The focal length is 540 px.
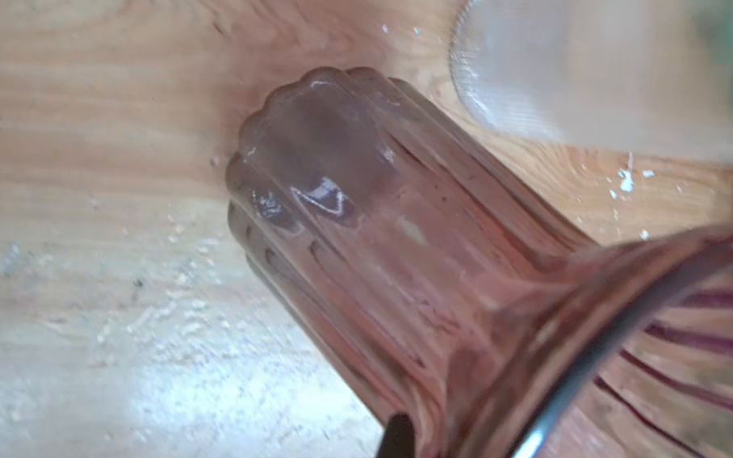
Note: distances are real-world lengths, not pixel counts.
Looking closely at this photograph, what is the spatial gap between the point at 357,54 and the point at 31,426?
0.213 meters

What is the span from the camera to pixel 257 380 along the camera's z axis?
306 millimetres

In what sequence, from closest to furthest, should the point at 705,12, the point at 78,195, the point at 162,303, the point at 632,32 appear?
the point at 705,12, the point at 632,32, the point at 78,195, the point at 162,303

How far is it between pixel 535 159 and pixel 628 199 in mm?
89

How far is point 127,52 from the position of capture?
243mm

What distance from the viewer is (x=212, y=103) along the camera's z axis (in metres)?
0.260

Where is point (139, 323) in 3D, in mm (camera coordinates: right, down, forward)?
(-102, 38, 278)

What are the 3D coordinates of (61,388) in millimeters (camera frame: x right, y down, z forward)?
(-131, 62, 274)

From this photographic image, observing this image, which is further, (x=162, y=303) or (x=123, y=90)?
(x=162, y=303)

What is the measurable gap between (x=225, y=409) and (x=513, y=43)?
22.3 centimetres

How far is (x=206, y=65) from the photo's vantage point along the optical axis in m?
0.255

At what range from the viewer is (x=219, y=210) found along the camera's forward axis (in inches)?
10.83

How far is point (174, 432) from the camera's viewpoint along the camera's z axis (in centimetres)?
29.8

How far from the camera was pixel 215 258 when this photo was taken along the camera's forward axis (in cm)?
28.1

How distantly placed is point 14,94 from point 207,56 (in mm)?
75

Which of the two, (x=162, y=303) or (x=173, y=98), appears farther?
(x=162, y=303)

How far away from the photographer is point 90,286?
26.6 centimetres

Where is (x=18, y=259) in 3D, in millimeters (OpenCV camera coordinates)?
(-143, 9, 254)

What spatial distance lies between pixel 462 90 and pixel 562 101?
0.246 feet

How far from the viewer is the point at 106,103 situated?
0.247 m

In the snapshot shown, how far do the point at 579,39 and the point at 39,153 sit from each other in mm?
229

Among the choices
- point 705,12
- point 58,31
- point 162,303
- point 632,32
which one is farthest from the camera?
point 162,303
